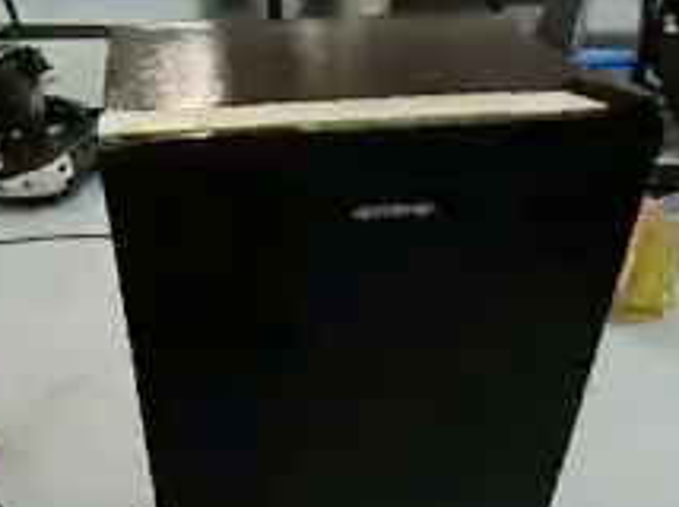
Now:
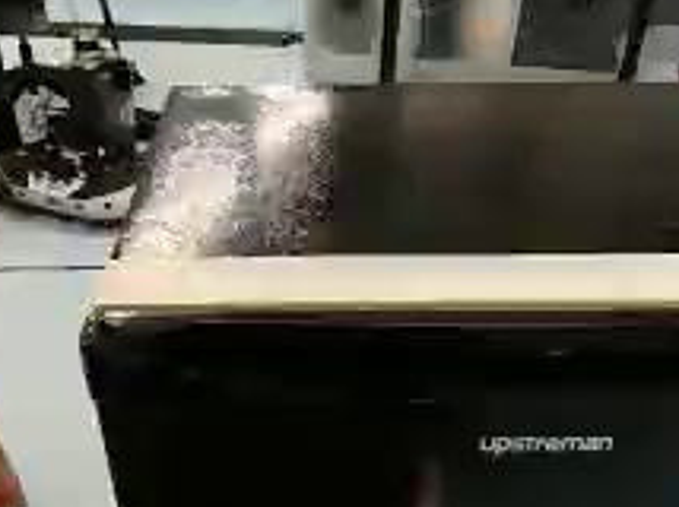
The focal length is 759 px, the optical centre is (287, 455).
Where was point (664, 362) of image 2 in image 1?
[457, 151]
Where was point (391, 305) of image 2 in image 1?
[288, 126]
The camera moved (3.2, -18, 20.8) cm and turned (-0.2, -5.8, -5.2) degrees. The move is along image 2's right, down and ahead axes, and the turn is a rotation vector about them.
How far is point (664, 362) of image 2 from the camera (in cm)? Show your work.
Match in image 1: (457, 151)
Lens distortion: small
With the camera's turn undone = (457, 151) rotated by (0.2, 5.8, 5.2) degrees = (568, 159)
Shift in y = 159 - 362 = -203 px
Pixels from centre = 159 - 455 = -296 px
Depth = (focal length * move down - pixels from centre * move ahead) / shift = (759 * (-18) - (-296) * 20.8) / (-203) = (-13662 - (-6156.8)) / (-203) = -7505.2 / (-203) = 37.0 cm
